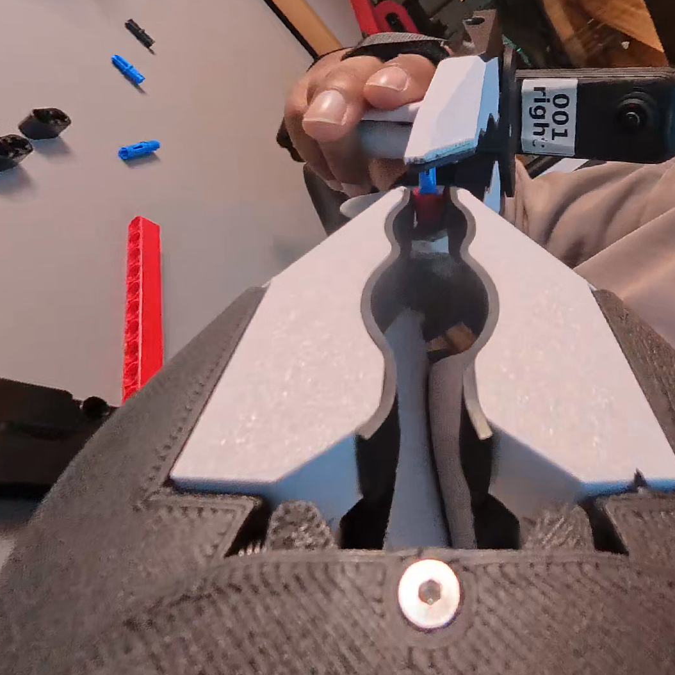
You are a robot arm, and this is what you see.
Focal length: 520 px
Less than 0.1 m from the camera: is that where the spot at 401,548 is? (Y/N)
N

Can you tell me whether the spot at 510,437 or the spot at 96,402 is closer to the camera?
the spot at 510,437

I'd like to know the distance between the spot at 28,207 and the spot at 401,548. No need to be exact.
0.19 m

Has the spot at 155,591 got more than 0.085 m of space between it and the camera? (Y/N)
N

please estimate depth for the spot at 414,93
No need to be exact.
0.17 m

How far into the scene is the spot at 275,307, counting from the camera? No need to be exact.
0.10 m

